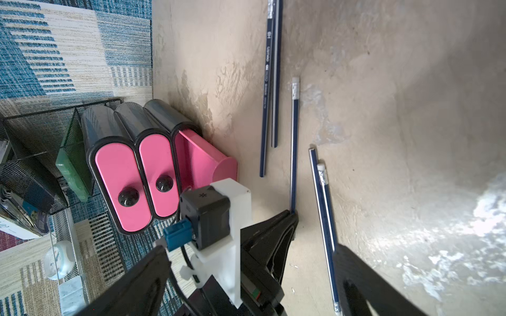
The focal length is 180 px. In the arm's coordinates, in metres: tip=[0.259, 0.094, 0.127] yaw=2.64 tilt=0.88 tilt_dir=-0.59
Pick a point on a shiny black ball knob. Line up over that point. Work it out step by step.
Shiny black ball knob: pixel (129, 195)
Going straight down, the gripper lands at: (349, 183)
Offset right in the picture ~ -0.275 m
Offset up in the picture ~ -0.091 m
Picture right, in the arm's axes = (cos(yaw), sin(yaw)) = (cos(2.64), sin(2.64)) = (-0.877, 0.481)
Picture up, in the arm's axes = (-sin(yaw), cos(yaw)) = (-0.481, -0.877)
Move = offset right * picture right + offset up * picture up = -0.275 * (-0.877, 0.481) + (-0.091) * (-0.481, -0.877) = (0.285, -0.052) m
Goal = tip + move = (0.259, 0.094) + (0.285, -0.052) = (0.544, 0.042) m
Length of the move = sqrt(0.285**2 + (-0.052)**2) = 0.290 m
Already lined up (within 0.02 m)? 0.290 >= 0.02, so no
